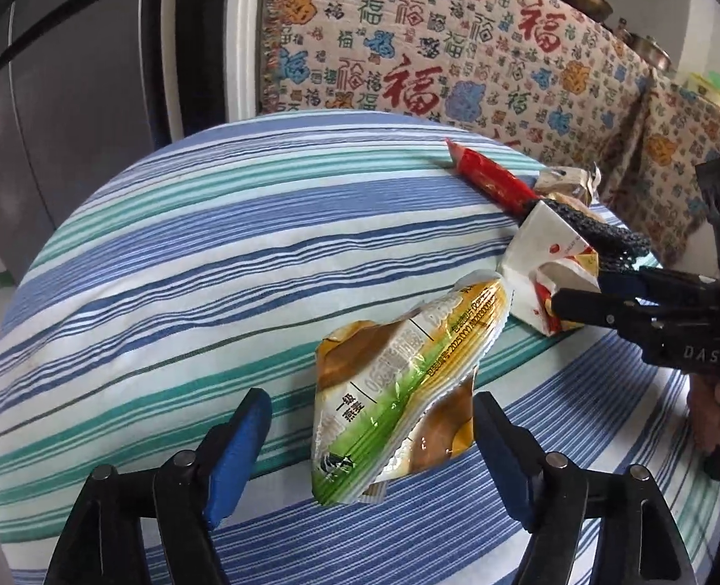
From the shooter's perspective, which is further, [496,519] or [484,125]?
[484,125]

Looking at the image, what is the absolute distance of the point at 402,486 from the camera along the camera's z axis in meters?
0.10

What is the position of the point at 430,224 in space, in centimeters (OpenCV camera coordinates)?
(4.9, -4.9, 21.7)

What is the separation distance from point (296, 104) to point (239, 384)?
589mm

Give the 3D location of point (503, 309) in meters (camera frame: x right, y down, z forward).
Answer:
(0.046, 0.005, 0.093)

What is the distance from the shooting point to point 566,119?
0.57 m

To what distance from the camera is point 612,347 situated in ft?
0.53

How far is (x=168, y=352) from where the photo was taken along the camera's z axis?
126 mm

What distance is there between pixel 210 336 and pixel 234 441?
0.07 m

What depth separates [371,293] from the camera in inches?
6.52

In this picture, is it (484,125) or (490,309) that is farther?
(484,125)

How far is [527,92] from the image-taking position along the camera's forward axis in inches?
20.97

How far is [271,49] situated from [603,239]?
23.41 inches

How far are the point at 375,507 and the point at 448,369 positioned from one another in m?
0.06

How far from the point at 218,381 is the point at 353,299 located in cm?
7.8

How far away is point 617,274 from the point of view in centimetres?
16.4

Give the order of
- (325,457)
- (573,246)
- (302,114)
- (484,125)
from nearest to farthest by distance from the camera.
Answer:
(325,457) → (573,246) → (302,114) → (484,125)

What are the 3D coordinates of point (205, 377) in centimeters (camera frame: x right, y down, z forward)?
(-6.8, 3.6, 12.2)

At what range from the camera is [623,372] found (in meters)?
0.15

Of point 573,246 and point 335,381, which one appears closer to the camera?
point 335,381

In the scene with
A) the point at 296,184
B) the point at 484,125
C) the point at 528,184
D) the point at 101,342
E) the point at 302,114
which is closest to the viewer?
the point at 101,342

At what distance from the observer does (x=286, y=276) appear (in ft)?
0.55

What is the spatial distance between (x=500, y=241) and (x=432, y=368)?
0.548ft
